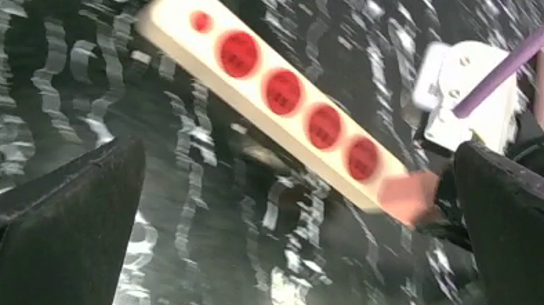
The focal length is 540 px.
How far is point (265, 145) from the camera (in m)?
0.424
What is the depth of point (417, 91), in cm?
26.4
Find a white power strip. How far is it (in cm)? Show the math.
Position in the image: (184, 21)
Endpoints: (252, 122), (295, 69)
Span in pixels = sqrt((295 - 252)^2 + (122 - 69)^2) = 68 px
True span: about 5.1 cm
Distance from the camera = focal length * true span / span in pixels = 540 * 5.1 / 68 = 40.5 cm
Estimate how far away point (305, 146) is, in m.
0.412
